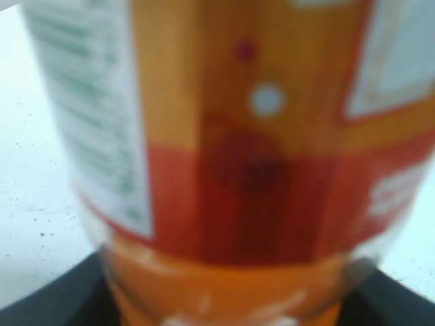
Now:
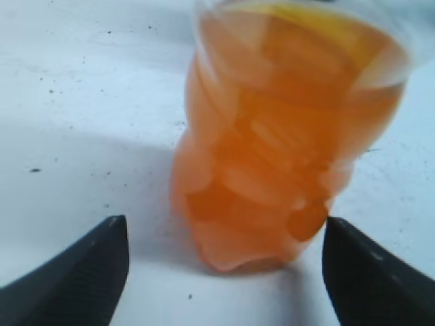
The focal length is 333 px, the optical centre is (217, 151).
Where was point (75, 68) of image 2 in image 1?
[71, 203]
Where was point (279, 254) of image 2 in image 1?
out of view
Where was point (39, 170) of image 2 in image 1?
out of view
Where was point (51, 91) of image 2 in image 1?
[42, 234]
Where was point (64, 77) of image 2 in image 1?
[58, 214]
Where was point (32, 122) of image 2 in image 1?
[17, 276]
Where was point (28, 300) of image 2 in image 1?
on the gripper
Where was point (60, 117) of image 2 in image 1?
[46, 266]
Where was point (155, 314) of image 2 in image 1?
out of view
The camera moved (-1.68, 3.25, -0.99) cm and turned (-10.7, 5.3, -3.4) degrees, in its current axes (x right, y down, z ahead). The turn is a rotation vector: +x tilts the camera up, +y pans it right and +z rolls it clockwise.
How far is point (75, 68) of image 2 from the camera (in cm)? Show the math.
Match in image 1: (71, 203)
Lens distortion: small
Without the rotation = (71, 203) rotated by (10.7, -5.3, 3.4) degrees = (33, 131)
Parallax in y = 131 − 68 = 63 px
Pixels from centre = 131 − 151 = -20 px
Depth = (focal length × move down − pixels from centre × move ahead) ÷ parallax = (333 × 3.25 − (-20) × (-0.99)) ÷ 63 = (1082.25 − 19.8) ÷ 63 = 1062.45 ÷ 63 = 16.9 cm
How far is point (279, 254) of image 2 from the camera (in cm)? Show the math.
Match in image 1: out of view, so can't triangulate
Depth ≈ 12.1 cm
